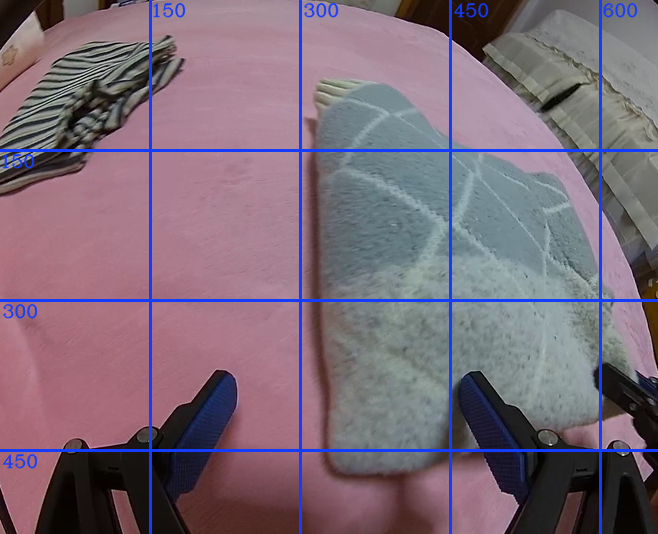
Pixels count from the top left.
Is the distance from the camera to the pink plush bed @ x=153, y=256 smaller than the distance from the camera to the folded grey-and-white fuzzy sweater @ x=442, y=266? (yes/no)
No
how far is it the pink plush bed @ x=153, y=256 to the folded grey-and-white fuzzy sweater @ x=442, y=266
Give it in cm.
15.5 centimeters
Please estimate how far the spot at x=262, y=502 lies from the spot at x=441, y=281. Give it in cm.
13.0 centimeters
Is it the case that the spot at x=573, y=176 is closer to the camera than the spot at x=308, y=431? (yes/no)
No
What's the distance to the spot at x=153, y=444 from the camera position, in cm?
6.0 centimeters
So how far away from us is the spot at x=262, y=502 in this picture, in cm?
10.2 centimeters
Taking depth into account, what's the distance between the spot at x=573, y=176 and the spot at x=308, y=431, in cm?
64.6 centimeters
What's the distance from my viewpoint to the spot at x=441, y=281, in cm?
12.0 centimeters
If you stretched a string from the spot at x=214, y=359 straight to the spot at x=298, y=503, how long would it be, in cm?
8.1 centimeters
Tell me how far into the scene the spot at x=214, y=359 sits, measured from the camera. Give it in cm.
13.3 centimeters
